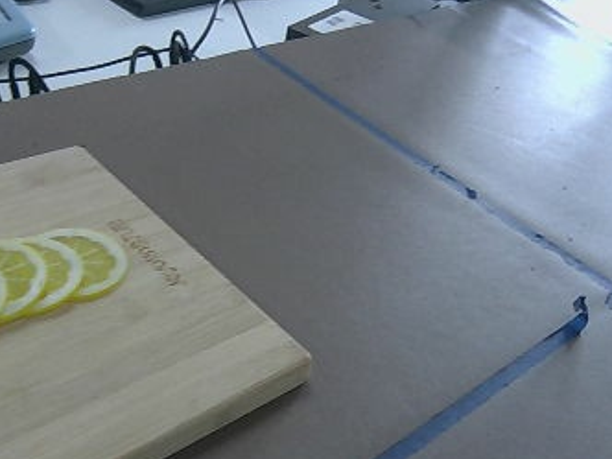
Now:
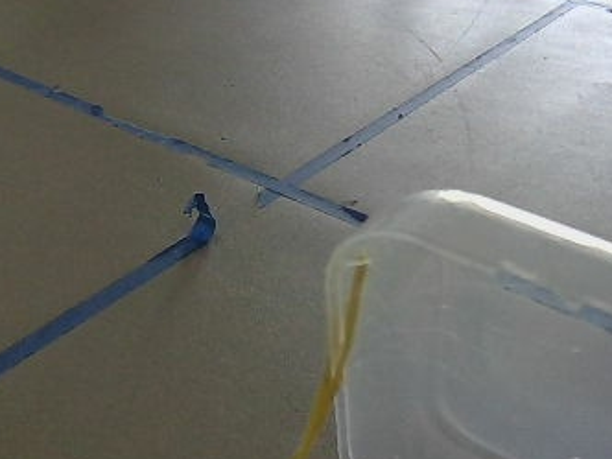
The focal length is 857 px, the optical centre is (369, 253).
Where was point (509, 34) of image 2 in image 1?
out of view
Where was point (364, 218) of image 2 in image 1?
out of view
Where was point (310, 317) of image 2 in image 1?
out of view
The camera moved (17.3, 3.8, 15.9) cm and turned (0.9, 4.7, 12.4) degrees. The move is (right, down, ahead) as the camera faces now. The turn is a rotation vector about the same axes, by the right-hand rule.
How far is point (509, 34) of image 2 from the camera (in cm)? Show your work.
In image 1: out of view, so can't triangulate
Depth by eye ~ 65.2 cm
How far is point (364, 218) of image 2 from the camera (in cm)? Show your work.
In image 1: out of view, so can't triangulate
Depth by eye ~ 41.9 cm
